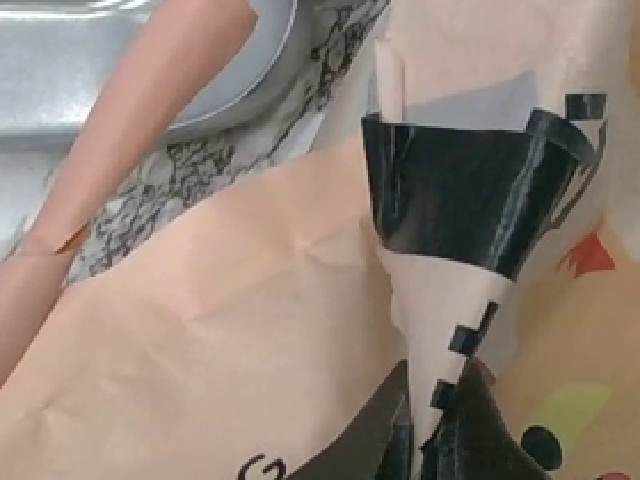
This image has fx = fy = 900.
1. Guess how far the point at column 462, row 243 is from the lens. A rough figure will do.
12 cm
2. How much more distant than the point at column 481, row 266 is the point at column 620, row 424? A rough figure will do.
5 cm
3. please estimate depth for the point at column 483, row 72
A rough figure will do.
12 cm
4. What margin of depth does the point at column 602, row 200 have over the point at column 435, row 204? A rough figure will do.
3 cm
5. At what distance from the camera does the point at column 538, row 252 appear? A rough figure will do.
13 cm
